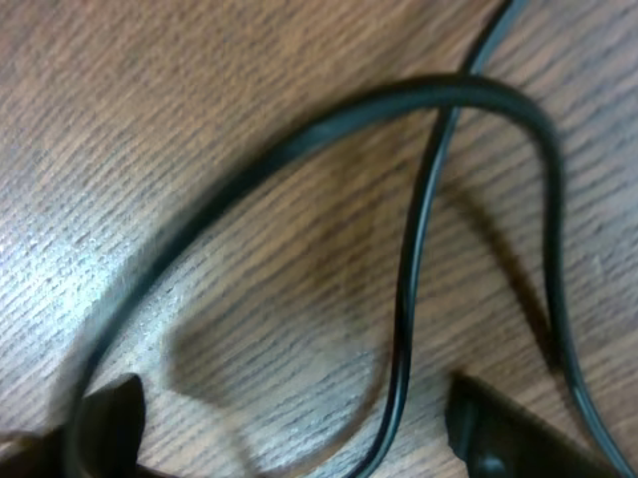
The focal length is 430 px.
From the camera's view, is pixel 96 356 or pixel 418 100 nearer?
pixel 418 100

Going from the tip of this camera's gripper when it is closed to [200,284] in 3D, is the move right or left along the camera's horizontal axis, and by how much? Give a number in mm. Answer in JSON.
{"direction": "left", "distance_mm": 23}

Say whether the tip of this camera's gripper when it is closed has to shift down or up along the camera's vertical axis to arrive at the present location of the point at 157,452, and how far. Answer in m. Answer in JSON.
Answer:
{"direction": "down", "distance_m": 0.020}

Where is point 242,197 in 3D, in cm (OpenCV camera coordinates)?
(-1.6, -0.9, 9.0)

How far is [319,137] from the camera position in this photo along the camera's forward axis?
86 mm

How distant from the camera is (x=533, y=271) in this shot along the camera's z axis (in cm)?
9.0

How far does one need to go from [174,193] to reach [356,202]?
0.039 meters

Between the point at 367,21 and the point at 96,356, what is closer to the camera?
the point at 367,21

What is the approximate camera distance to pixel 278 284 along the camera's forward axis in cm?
9.5

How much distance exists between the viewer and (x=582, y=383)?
0.095 m

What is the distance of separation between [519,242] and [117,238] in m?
0.086

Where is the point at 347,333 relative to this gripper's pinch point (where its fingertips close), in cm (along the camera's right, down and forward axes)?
(1.0, -1.3, 0.2)

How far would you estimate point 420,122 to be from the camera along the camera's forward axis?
84 millimetres

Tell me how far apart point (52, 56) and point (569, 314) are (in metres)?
0.119

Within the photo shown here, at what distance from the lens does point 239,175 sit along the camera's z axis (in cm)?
8.9

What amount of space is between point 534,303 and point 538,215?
1.9 cm

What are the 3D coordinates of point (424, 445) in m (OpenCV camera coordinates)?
(0.025, 0.049, 0.102)

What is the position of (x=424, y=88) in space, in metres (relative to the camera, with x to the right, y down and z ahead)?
(0.020, -0.029, 0.082)

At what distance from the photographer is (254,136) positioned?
3.41 inches

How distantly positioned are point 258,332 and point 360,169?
0.142 ft

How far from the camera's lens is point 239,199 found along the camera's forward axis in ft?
0.296

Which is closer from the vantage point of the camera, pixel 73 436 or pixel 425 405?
pixel 73 436

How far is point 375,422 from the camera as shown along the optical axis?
0.102 m

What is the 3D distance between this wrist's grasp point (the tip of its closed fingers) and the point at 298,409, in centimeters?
1.0

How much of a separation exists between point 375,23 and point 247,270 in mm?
56
